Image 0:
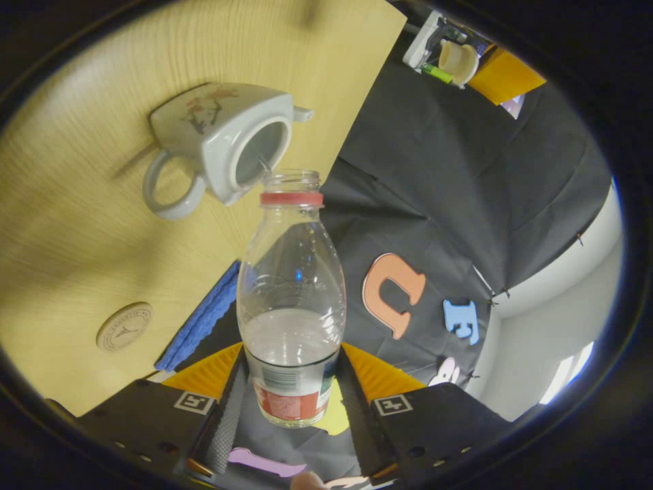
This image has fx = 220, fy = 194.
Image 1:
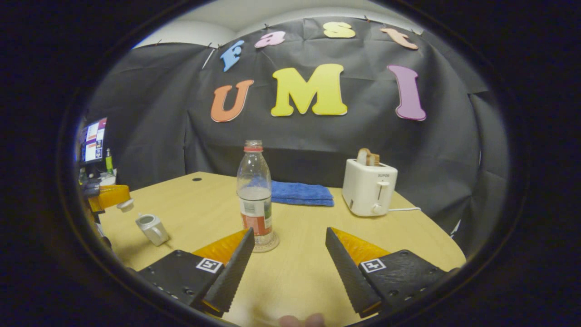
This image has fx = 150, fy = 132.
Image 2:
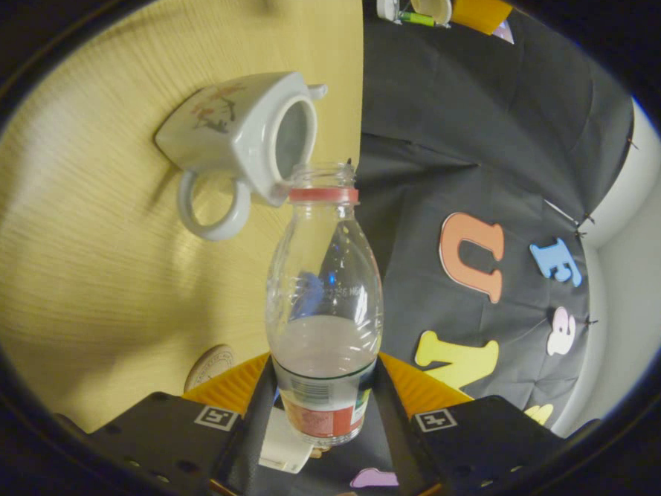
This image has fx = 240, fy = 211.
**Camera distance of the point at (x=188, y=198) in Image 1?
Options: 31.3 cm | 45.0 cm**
45.0 cm

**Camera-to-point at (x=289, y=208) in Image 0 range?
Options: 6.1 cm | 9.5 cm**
9.5 cm

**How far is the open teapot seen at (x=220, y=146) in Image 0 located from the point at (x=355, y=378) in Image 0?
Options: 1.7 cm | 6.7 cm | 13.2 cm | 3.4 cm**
13.2 cm

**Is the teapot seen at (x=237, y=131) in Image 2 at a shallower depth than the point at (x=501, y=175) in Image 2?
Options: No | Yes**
Yes

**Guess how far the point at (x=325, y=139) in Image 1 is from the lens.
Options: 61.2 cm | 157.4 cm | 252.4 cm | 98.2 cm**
61.2 cm

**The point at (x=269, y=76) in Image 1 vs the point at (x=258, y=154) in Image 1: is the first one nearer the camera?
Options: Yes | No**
No

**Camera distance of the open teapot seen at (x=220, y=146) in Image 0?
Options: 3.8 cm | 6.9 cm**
6.9 cm

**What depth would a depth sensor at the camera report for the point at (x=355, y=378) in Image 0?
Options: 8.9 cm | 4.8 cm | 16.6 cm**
8.9 cm

